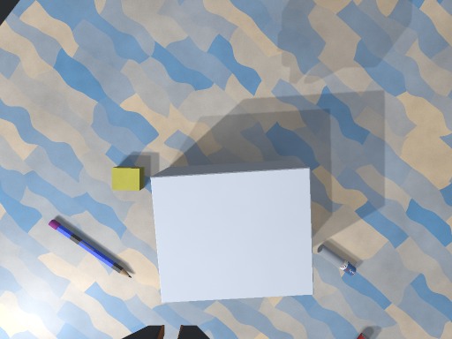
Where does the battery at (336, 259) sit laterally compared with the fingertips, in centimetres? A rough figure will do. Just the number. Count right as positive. +14
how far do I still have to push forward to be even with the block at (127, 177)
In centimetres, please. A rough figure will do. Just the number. 18
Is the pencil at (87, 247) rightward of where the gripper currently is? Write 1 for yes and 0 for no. 0
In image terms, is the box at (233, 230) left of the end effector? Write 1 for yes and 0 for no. 0
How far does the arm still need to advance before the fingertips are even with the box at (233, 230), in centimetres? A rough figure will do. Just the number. 12
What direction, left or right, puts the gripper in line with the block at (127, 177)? left
